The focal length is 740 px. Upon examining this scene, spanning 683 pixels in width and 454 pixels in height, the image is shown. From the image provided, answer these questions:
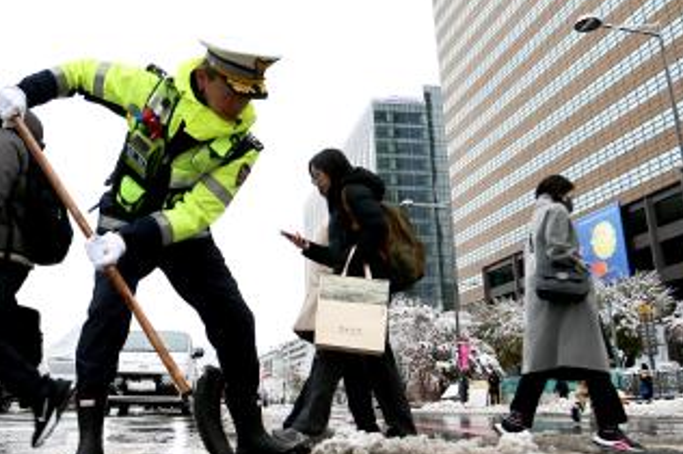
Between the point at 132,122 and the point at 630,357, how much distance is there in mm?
50475

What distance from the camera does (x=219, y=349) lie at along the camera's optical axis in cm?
319

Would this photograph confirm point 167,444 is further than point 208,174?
Yes

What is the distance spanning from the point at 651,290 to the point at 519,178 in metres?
27.9

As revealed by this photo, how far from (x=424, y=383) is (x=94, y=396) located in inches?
2194

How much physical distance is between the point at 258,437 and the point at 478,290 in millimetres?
80804

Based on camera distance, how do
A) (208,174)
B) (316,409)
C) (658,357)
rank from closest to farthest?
(208,174) < (316,409) < (658,357)

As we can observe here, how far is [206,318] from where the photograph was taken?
317cm

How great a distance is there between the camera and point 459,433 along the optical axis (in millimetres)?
6882

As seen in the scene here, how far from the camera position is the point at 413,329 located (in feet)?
191

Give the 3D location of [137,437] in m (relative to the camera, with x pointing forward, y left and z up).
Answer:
(5.48, 1.56, -1.60)

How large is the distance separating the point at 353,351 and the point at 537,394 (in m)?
1.56

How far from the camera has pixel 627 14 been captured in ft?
203

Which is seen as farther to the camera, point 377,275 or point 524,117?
point 524,117

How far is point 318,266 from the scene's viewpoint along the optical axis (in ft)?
18.0

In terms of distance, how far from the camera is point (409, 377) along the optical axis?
59212 mm

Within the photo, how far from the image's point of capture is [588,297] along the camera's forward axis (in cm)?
507

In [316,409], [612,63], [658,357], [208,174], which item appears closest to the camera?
[208,174]

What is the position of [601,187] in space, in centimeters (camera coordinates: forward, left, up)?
(6279, -2093, 329)

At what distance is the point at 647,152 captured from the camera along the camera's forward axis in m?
57.6

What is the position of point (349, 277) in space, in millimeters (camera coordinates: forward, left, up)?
(4399, -31, -300)

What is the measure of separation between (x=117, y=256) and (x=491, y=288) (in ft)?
256

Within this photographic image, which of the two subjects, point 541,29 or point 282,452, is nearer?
point 282,452
